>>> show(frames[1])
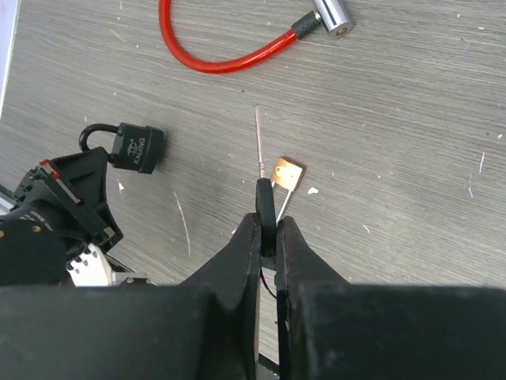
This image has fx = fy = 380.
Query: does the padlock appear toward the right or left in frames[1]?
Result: left
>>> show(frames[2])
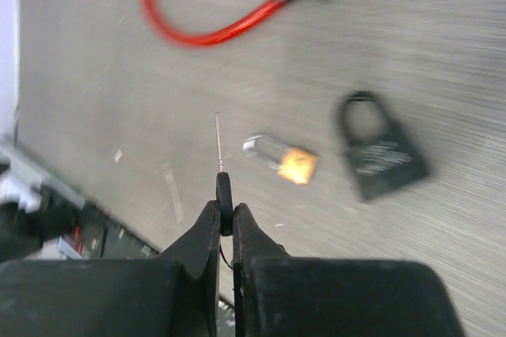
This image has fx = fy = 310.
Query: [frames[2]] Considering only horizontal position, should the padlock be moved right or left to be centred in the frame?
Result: left
